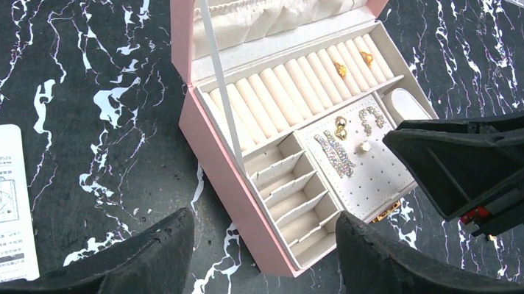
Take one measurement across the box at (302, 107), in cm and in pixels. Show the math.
Real size ≈ 24.0 cm
Endpoints: (196, 154), (405, 63)
Size in pixels = √((405 - 196)² + (154 - 63)²) = 228 px
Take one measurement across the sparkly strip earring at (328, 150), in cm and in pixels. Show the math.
Real size ≈ 4.1 cm
Endpoints: (319, 135), (344, 174)
Size in pixels = √((344 - 319)² + (174 - 135)²) = 46 px
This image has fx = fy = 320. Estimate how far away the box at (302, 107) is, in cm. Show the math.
Distance from the camera = focal length · real size / size in pixels = 320 · 24.0 / 228 = 33.7 cm
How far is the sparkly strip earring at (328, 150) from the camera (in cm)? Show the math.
Distance from the camera = focal length · real size / size in pixels = 320 · 4.1 / 46 = 28.5 cm
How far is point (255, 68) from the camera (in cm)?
27.3
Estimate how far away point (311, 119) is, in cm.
28.4
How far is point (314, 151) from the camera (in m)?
0.277
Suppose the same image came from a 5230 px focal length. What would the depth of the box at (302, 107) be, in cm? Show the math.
Distance from the camera = focal length · real size / size in pixels = 5230 · 24.0 / 228 = 550.5 cm
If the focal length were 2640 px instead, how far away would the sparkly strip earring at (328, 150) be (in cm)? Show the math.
Distance from the camera = focal length · real size / size in pixels = 2640 · 4.1 / 46 = 235.3 cm
